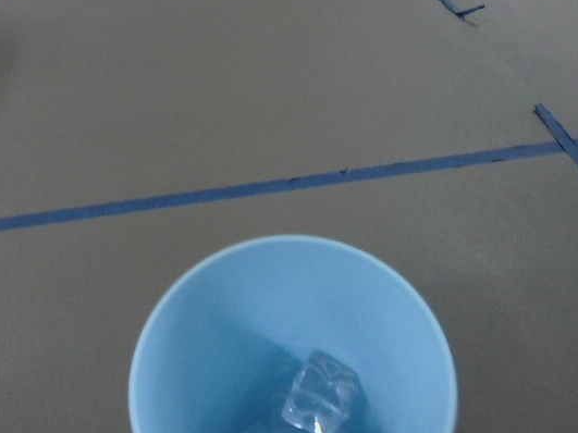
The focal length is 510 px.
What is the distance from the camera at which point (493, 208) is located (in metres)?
0.269

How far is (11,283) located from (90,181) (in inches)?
2.93

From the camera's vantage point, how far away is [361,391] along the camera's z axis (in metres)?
0.165

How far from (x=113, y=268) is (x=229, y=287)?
0.123 m

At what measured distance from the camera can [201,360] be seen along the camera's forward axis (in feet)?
0.483

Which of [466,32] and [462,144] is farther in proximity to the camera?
[466,32]

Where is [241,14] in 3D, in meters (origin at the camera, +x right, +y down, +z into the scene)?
(-0.040, -0.170, 0.427)

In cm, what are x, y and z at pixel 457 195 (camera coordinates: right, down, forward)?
(9.1, -1.1, 27.7)

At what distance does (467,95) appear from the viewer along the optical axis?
34.0 cm

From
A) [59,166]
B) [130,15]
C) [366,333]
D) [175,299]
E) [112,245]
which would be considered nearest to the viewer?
[175,299]

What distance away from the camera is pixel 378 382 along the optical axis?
0.157 meters

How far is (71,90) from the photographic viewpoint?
1.166 ft

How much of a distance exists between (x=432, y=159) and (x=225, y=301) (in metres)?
0.189

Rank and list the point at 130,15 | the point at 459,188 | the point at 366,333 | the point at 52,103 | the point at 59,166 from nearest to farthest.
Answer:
1. the point at 366,333
2. the point at 459,188
3. the point at 59,166
4. the point at 52,103
5. the point at 130,15

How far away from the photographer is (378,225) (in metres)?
0.263

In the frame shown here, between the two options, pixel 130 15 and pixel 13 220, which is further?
pixel 130 15

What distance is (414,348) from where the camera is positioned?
0.138m

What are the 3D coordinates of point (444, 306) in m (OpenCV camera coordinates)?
(0.070, 0.040, 0.229)

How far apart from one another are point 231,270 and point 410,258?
128 millimetres

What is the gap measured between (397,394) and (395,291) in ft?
0.109

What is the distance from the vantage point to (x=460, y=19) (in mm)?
411

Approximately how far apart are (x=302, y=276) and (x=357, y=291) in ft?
0.055

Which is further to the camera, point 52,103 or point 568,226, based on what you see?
point 52,103
